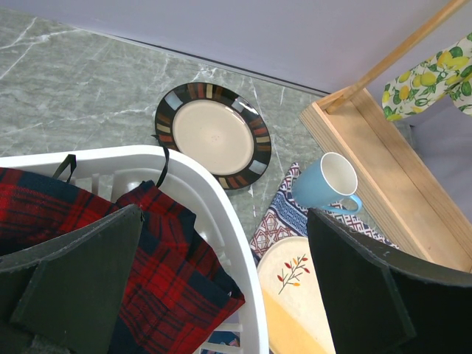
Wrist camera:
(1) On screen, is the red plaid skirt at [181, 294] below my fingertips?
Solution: yes
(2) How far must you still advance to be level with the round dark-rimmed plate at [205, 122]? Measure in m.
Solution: 0.346 m
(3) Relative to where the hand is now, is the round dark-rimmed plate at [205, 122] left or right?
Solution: left
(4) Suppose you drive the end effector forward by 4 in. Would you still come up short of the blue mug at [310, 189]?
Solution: yes
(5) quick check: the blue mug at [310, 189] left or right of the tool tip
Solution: right
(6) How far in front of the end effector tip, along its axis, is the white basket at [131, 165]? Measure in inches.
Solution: 4.8 in
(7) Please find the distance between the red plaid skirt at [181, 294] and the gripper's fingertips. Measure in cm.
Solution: 14.4 cm
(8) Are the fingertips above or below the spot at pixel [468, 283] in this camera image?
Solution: above
